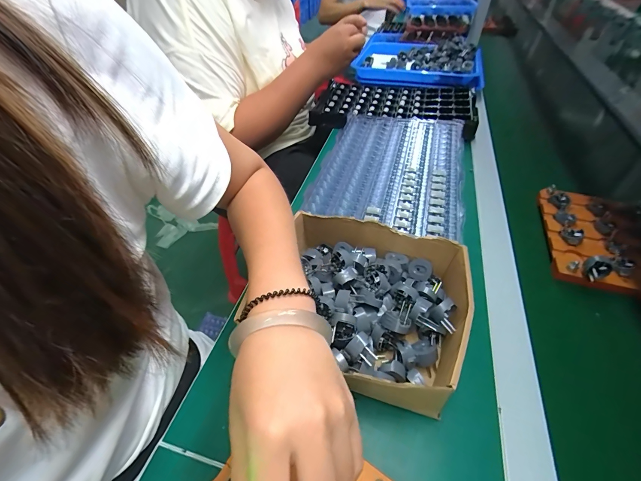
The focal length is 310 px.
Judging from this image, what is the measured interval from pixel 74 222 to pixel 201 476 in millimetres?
248

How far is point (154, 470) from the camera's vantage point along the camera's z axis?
26.6 cm

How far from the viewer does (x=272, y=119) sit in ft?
2.644

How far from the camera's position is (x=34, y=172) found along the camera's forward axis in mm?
119

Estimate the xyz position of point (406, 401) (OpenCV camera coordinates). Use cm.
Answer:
(7.6, 14.2, 27.2)

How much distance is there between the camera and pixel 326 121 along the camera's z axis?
71.3 cm

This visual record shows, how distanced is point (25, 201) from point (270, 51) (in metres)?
0.656

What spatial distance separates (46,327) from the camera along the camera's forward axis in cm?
12.8

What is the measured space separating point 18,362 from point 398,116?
0.715 metres

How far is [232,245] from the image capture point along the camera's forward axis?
2.887ft

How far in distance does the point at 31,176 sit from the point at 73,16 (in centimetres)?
8.0

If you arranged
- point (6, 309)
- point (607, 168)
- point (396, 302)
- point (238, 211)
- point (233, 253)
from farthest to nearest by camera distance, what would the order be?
point (607, 168) → point (233, 253) → point (396, 302) → point (238, 211) → point (6, 309)

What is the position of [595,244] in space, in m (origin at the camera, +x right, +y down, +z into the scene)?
(0.386, 0.006, 0.433)

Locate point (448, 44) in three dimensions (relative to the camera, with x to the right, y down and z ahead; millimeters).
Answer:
(351, -537, 844)

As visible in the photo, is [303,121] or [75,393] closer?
[75,393]

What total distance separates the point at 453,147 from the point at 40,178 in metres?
0.574

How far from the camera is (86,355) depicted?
0.457 feet

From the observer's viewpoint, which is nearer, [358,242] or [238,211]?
[238,211]

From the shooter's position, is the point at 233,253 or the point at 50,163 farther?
the point at 233,253

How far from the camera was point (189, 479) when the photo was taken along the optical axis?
26.1 centimetres

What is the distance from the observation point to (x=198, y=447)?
28.0 centimetres

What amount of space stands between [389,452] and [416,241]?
0.715ft

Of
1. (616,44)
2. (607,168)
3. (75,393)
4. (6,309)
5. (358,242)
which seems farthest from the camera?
(616,44)
